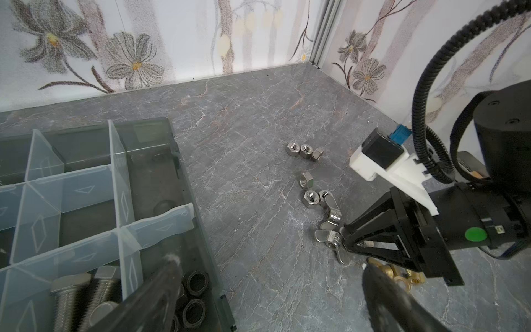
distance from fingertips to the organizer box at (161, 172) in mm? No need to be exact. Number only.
228
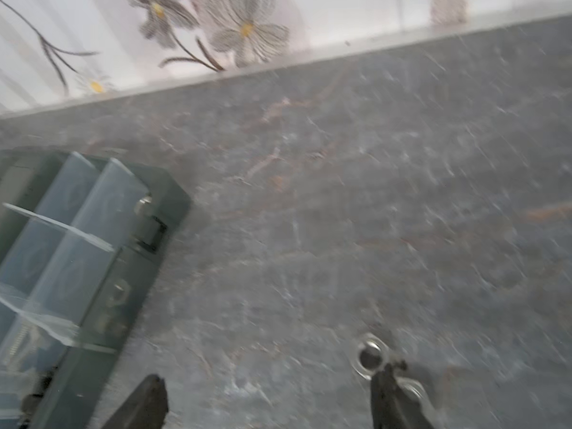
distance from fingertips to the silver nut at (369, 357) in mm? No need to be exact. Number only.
148
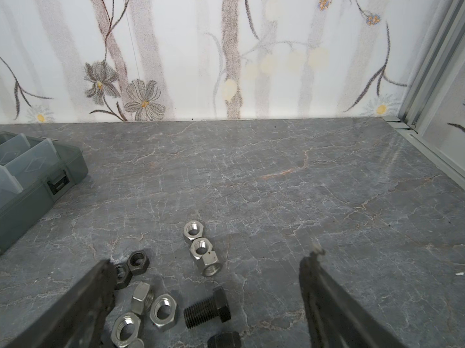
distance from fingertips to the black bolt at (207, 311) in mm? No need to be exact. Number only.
131
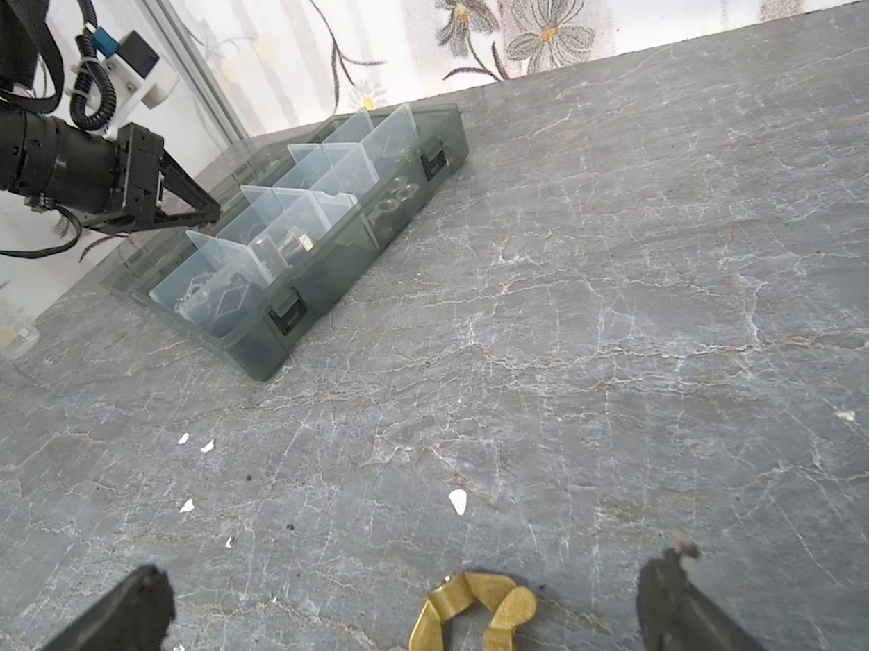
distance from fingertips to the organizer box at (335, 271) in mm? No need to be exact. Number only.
306
